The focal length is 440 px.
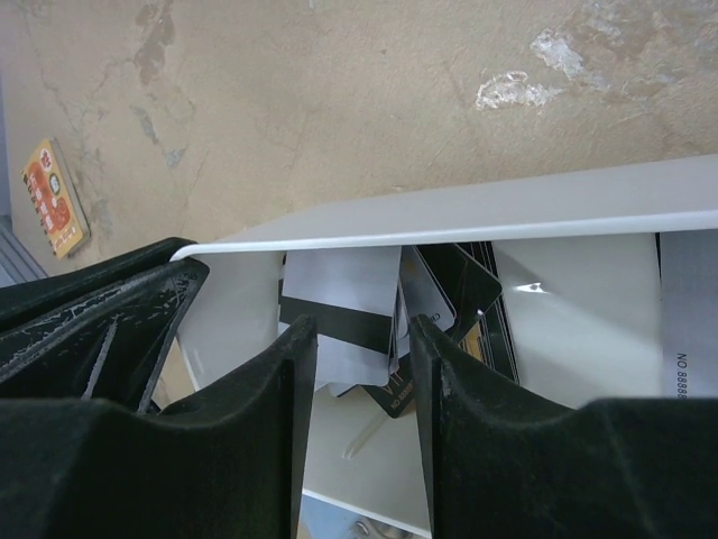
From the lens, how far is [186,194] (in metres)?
0.322

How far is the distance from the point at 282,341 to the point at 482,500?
6.6 cm

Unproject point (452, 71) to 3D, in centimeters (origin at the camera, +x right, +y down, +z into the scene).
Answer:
(3.7, -8.7, 18.7)

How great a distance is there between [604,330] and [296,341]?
12.7 centimetres

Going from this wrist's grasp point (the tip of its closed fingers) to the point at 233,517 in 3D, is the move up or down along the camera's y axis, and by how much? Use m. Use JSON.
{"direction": "down", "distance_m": 0.021}

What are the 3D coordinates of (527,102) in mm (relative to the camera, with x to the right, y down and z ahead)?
(64, -68, 172)

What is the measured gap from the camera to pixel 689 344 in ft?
0.519

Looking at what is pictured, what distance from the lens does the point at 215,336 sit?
19.1 cm

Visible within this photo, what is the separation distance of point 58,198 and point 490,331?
0.455 m

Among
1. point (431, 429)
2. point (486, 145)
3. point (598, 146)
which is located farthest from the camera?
point (486, 145)

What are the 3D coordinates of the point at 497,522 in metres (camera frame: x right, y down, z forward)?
(0.019, 0.035, 0.062)

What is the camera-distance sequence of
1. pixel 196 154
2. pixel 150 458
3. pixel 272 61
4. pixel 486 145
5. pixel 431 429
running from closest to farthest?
pixel 150 458 < pixel 431 429 < pixel 486 145 < pixel 272 61 < pixel 196 154

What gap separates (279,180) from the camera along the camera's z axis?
262 millimetres

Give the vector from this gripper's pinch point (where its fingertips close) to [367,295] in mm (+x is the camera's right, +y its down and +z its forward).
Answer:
(2, -8, 11)

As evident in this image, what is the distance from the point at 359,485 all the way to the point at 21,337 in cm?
12.5

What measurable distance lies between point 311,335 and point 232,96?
19.9 cm

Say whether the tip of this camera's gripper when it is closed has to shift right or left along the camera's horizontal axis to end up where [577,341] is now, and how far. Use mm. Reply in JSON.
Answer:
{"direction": "right", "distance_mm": 89}

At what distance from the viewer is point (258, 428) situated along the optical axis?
0.071 m

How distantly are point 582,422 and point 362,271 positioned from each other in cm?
12.6

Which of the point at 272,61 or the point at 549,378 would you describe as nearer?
the point at 549,378

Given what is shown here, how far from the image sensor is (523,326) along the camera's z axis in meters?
0.194

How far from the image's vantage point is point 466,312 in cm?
17.4

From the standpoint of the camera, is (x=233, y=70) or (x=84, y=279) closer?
(x=84, y=279)

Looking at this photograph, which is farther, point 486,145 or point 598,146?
point 486,145

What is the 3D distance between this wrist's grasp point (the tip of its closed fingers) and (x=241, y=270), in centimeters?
7.0

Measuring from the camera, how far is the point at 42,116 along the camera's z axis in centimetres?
44.1

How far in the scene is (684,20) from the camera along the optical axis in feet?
0.457
